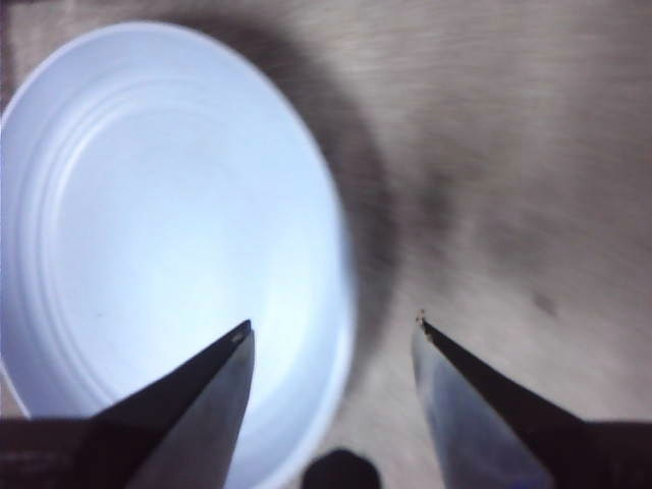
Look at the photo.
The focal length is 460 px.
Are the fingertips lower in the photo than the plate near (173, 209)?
yes
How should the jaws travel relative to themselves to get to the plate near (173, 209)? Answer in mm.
left 73 mm; up 11 mm; forward 95 mm
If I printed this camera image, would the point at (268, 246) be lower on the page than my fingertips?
no
